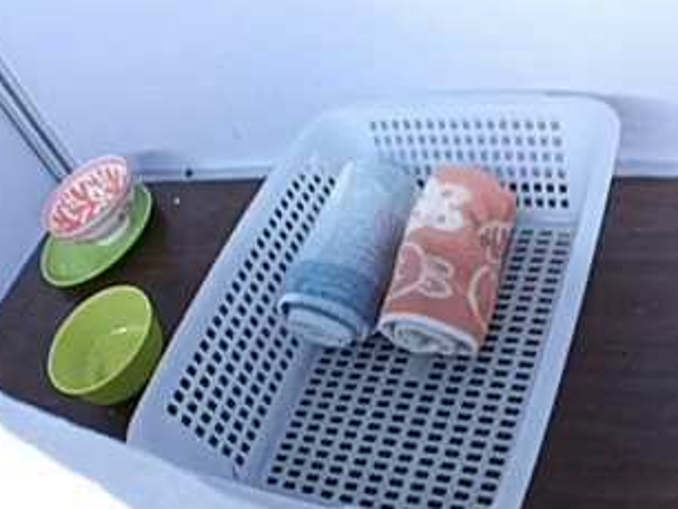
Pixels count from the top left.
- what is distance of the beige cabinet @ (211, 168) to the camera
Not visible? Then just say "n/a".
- n/a
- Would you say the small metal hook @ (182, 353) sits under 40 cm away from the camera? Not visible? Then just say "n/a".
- n/a
